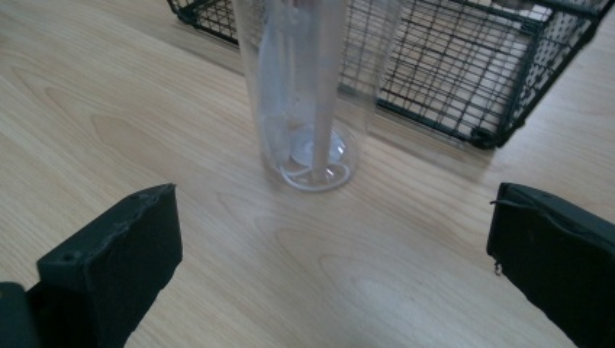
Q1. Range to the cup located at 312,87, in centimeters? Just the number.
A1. 15.3

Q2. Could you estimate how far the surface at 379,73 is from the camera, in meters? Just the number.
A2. 0.159

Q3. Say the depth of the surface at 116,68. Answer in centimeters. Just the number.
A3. 27.5

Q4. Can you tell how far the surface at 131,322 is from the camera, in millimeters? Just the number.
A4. 65

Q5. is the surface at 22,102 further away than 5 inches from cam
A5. yes

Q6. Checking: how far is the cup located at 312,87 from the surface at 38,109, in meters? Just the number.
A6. 0.230

